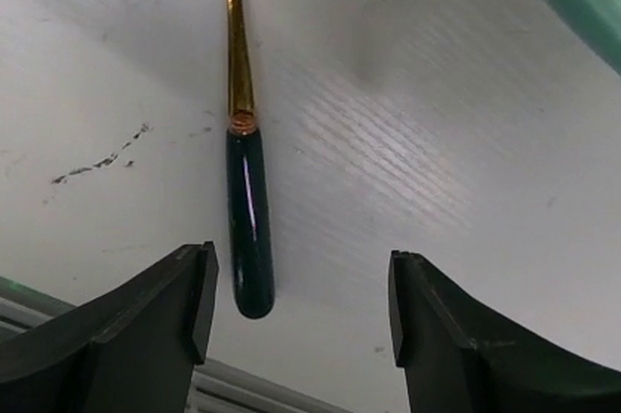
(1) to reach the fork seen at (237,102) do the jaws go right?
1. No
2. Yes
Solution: 1.
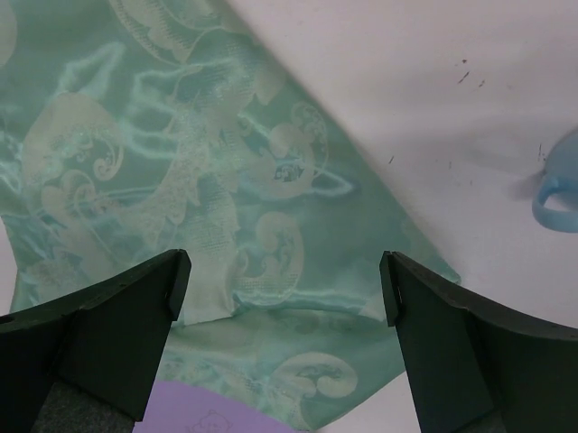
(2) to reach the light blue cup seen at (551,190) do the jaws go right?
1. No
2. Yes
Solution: 2.
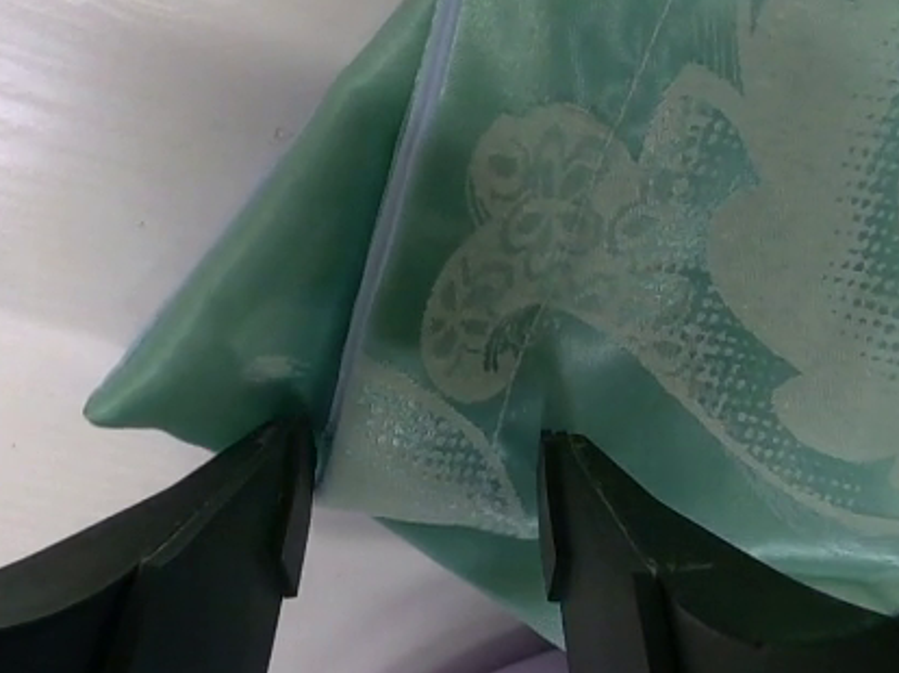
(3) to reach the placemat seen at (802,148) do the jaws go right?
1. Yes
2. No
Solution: 1.
